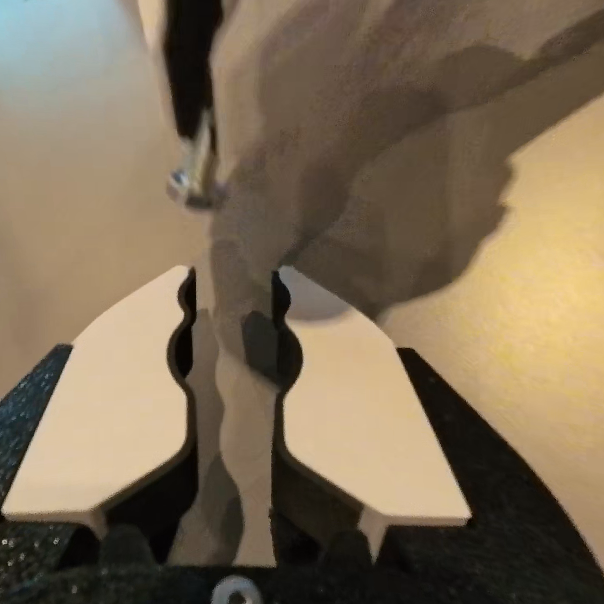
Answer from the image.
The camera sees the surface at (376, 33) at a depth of 7 inches.
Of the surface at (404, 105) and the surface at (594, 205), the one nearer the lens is the surface at (594, 205).
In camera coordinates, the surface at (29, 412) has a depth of 3 inches.
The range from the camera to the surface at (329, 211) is 6 inches.
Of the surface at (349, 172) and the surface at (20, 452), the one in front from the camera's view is the surface at (20, 452).
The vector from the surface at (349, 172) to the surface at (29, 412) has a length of 5 inches.
